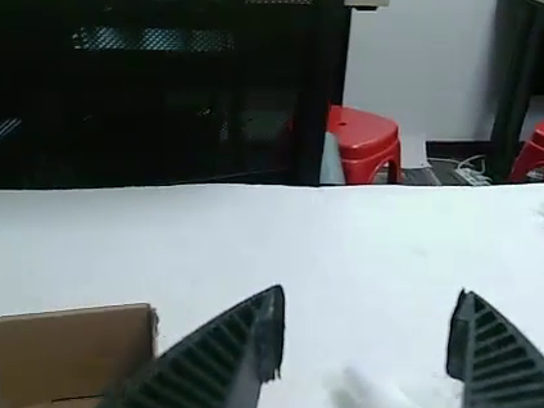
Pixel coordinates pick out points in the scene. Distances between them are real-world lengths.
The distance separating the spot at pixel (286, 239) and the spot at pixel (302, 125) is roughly 31cm.
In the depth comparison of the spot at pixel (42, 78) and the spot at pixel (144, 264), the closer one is the spot at pixel (144, 264).
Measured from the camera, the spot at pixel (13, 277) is 38cm away.
